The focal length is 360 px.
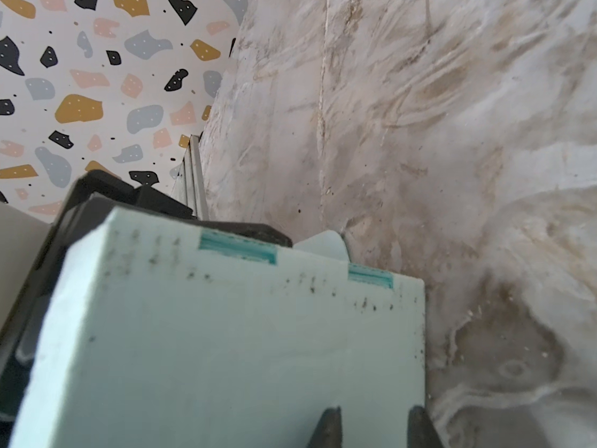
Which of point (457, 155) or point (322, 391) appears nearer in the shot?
point (322, 391)

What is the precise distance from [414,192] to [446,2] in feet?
0.277

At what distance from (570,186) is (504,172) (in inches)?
0.89

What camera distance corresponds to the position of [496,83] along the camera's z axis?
12.0 cm

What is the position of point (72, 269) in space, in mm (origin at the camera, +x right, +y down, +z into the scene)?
(-50, 10, 95)

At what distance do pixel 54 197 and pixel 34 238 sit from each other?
0.560 metres

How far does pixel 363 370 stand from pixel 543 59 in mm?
111

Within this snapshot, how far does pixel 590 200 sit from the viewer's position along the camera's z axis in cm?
8.4

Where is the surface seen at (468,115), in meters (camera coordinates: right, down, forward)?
(0.066, -0.040, 0.129)

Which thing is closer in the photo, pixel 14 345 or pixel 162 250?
pixel 162 250

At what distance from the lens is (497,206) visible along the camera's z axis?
0.110 m

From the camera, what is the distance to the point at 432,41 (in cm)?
15.7

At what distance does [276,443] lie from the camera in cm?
8.9

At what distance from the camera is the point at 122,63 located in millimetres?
592

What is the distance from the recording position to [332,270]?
0.108m

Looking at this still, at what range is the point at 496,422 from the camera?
97 millimetres

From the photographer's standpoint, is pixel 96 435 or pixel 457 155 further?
pixel 457 155
